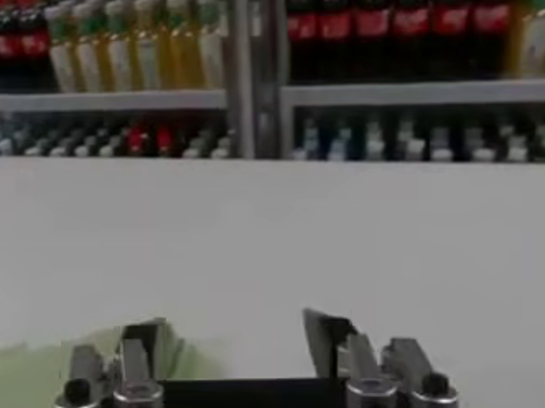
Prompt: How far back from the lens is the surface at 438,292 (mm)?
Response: 424 millimeters.

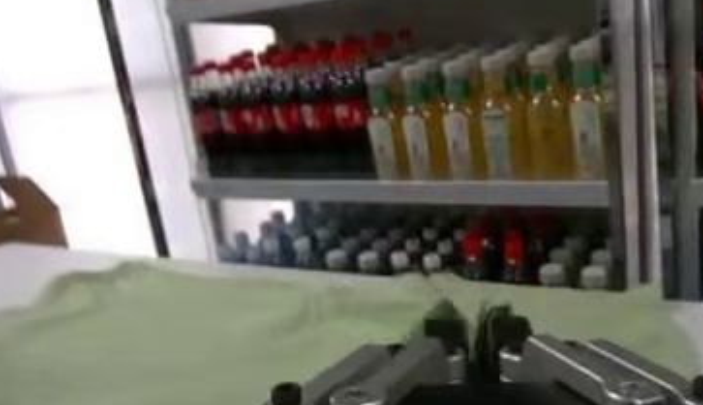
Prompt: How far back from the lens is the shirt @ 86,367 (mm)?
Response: 458 millimeters.

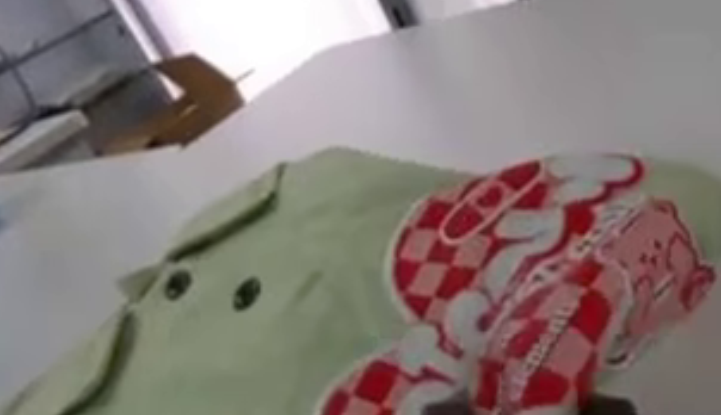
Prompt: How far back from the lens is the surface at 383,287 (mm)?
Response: 266 millimeters.

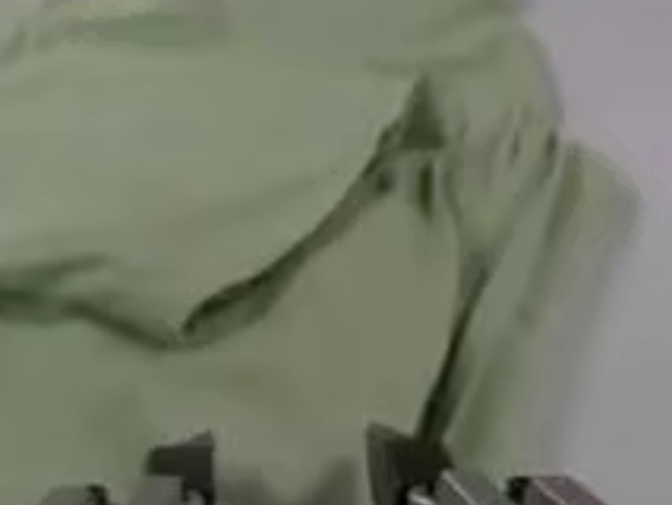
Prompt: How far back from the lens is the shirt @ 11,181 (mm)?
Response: 409 millimeters.

